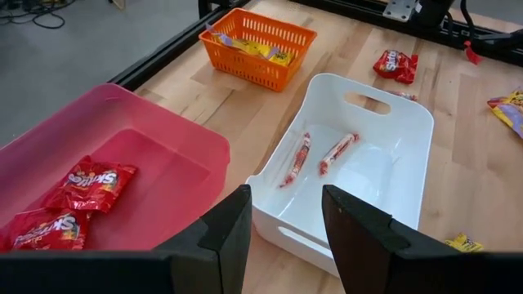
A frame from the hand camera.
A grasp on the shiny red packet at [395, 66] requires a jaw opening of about 6.6 cm.
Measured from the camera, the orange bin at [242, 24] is 46.4 cm away.
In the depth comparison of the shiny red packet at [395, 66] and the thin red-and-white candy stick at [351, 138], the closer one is the thin red-and-white candy stick.
